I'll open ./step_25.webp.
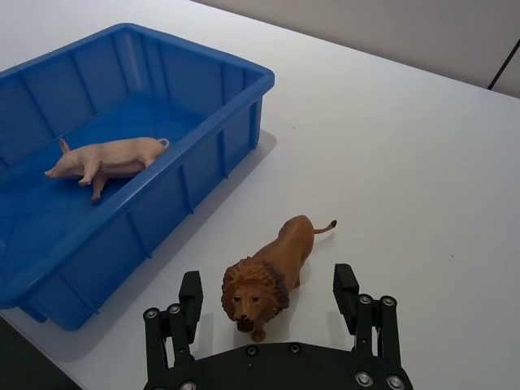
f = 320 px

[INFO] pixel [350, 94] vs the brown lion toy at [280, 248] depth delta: 0.205 m
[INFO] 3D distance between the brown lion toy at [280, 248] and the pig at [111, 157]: 0.161 m
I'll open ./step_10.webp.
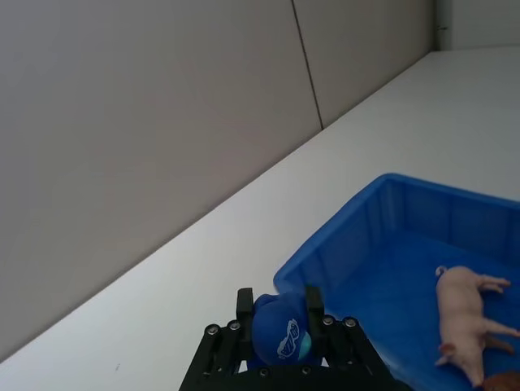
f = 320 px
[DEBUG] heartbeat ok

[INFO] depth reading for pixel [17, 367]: 0.369 m
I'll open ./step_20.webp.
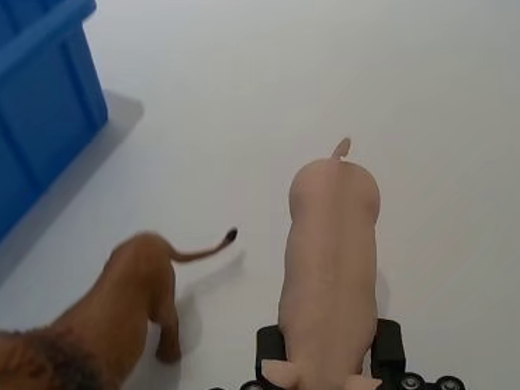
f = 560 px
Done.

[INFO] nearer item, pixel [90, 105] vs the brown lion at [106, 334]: the brown lion at [106, 334]
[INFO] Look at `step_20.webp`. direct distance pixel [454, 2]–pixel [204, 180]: 0.229 m
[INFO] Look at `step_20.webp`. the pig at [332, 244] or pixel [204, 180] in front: the pig at [332, 244]
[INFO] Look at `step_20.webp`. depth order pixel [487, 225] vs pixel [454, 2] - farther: pixel [454, 2]
